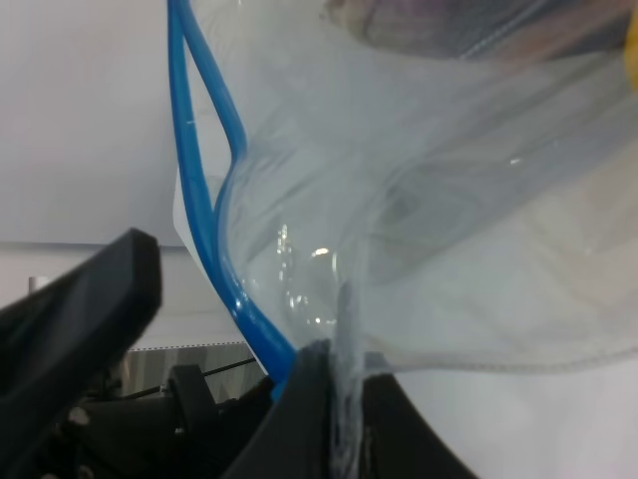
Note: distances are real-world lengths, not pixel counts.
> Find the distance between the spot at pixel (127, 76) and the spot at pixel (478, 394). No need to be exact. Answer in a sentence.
They're about 639 millimeters apart.
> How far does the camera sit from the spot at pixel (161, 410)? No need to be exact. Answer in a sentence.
That's 577 millimeters.
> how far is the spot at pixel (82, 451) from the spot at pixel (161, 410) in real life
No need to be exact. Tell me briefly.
Estimated: 80 millimeters.
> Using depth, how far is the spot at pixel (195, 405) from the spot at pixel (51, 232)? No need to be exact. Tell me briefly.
Somewhere around 468 millimeters.
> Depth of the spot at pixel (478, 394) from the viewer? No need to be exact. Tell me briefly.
About 309 millimeters from the camera.
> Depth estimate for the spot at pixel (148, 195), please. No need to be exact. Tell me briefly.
About 898 millimeters.
